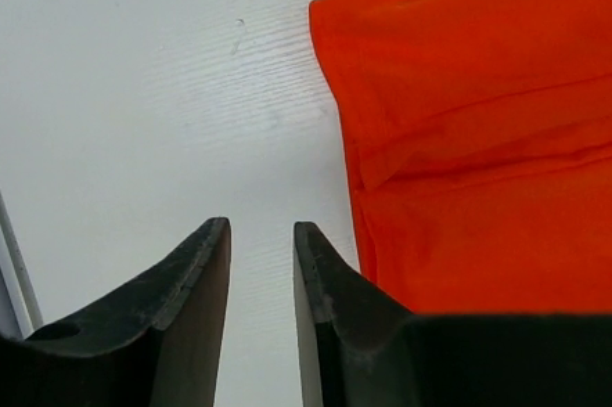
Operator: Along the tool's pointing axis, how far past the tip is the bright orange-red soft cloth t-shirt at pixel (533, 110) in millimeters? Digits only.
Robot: 136
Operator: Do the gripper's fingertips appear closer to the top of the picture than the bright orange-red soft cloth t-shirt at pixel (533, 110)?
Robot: no
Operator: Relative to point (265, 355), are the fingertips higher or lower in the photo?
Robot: higher
